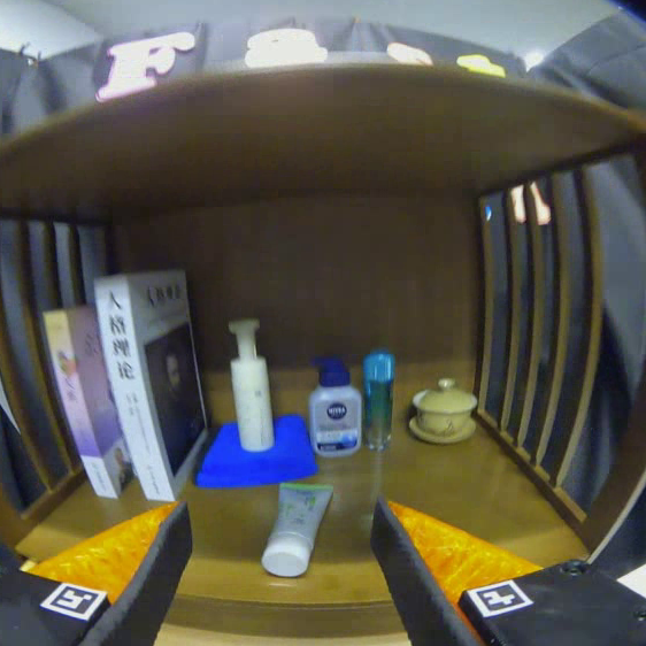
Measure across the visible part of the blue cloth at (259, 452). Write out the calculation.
Real span ≈ 12.5 cm
Endpoints: (204, 460), (309, 445)
Span in pixels = sqrt((309 - 204)^2 + (460 - 445)^2) = 106 px
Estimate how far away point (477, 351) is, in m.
0.496
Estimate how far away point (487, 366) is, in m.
0.472
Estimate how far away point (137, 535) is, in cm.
11.2
